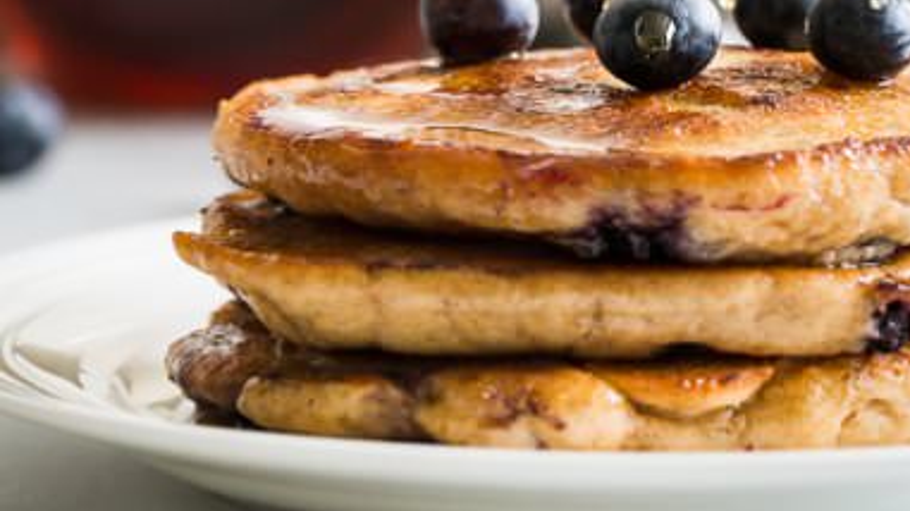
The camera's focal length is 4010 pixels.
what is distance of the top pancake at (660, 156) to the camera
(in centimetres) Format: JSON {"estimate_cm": 45.6}
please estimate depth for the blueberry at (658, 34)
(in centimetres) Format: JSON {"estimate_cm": 48.3}
